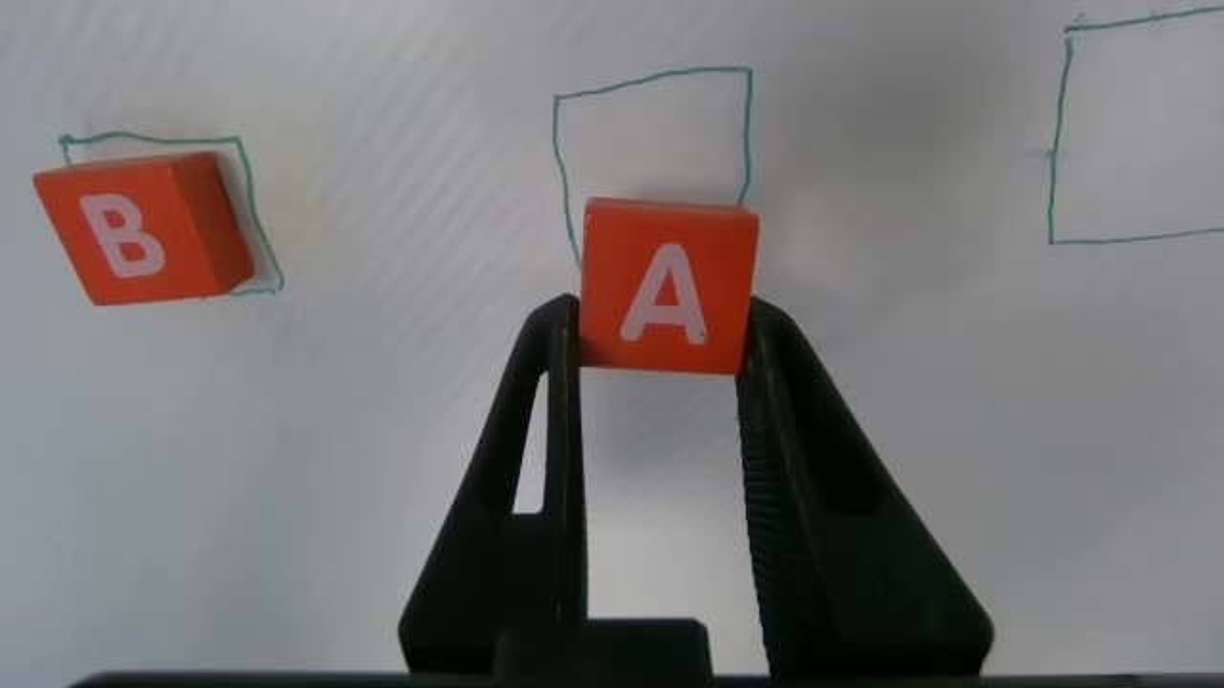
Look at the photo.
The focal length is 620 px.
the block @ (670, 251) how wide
roughly 0.030 meters

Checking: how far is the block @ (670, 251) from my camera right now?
roughly 0.107 meters

